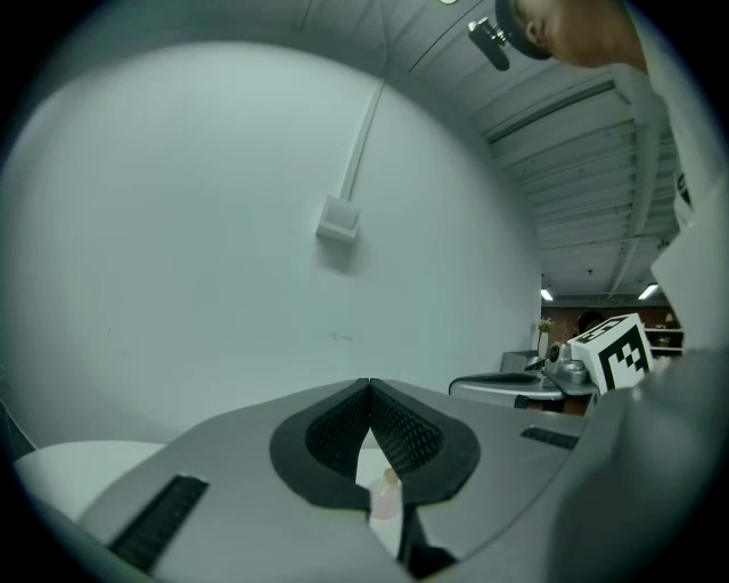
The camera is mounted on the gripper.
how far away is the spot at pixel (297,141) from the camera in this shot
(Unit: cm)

35.7

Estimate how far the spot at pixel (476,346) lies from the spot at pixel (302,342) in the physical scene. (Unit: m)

0.697

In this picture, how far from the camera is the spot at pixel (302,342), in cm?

36.3

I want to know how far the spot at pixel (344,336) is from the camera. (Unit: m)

0.406

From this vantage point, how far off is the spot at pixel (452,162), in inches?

25.4

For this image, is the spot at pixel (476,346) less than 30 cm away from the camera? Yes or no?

No.

